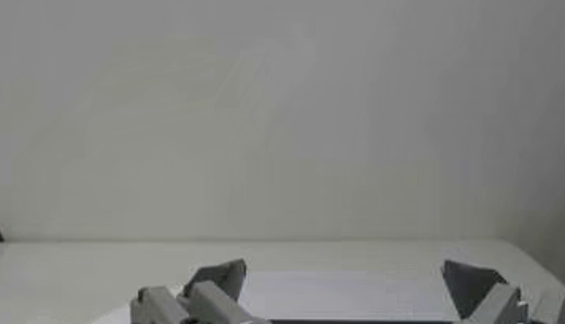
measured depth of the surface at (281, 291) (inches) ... 17.8
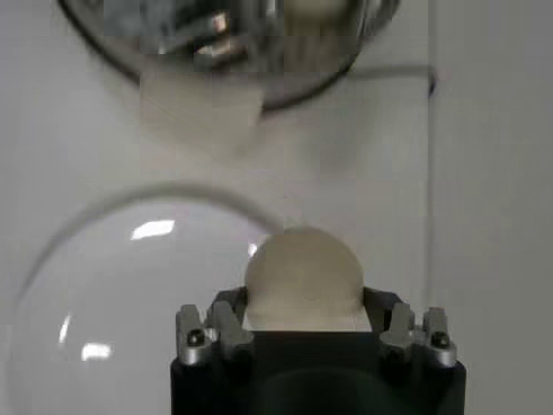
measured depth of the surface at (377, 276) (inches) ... 19.3
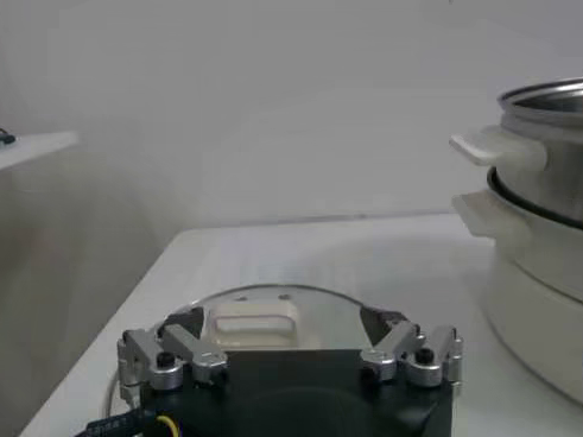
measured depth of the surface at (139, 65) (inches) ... 24.9
